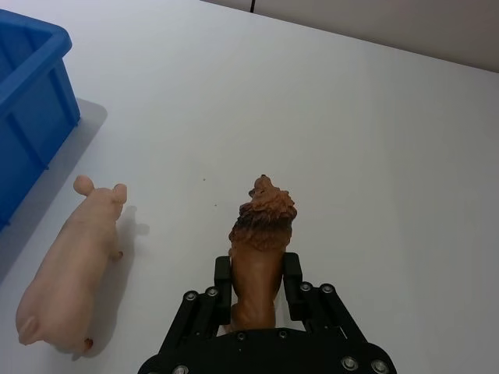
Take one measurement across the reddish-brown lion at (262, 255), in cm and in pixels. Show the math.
Real size ≈ 2.8 cm
Endpoints: (230, 249), (281, 259)
Apparent size = √((281 − 230)² + (259 − 249)²) = 52 px
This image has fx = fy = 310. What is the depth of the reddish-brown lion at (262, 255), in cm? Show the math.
Depth = focal length × real size ÷ apparent size = 310 × 2.8 ÷ 52 = 16.7 cm
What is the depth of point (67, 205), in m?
0.22
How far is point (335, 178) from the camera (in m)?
0.27
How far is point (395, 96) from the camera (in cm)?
34.5
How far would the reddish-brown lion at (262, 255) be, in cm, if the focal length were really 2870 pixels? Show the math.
Depth = focal length × real size ÷ apparent size = 2870 × 2.8 ÷ 52 = 154.5 cm
